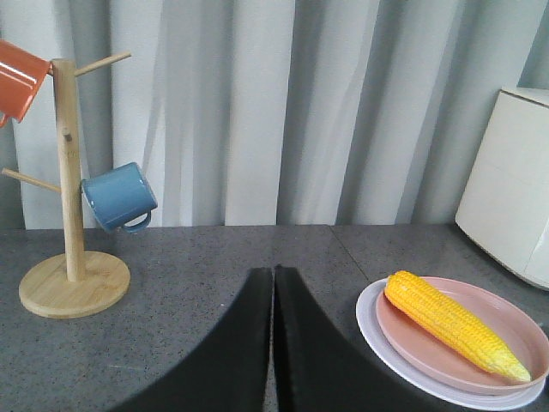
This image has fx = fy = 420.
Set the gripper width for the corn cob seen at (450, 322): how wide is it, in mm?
Approx. 50 millimetres
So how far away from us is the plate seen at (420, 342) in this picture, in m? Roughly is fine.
Approx. 0.52 metres
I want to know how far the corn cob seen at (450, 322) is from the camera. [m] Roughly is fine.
Approx. 0.50 metres
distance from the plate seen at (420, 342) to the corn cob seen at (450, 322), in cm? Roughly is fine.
Approx. 4 centimetres
